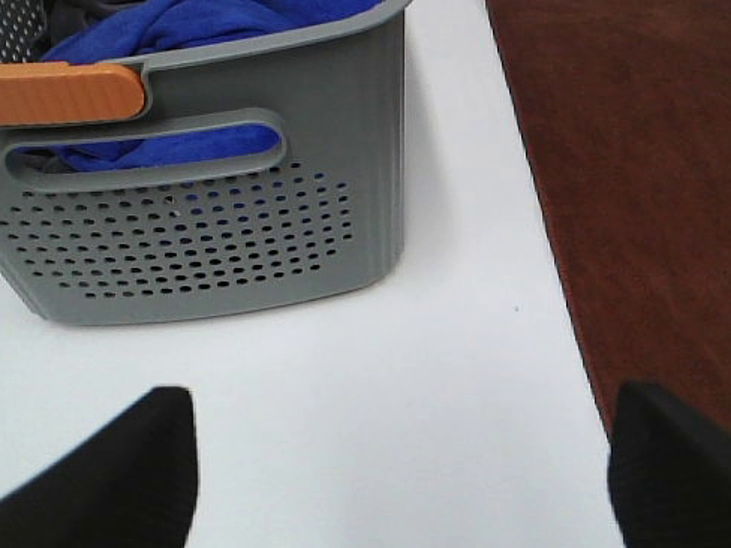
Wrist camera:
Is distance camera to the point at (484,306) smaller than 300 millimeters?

no

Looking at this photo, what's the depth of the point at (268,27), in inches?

19.3 inches

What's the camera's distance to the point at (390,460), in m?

0.385 meters

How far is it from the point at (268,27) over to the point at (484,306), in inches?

9.2 inches

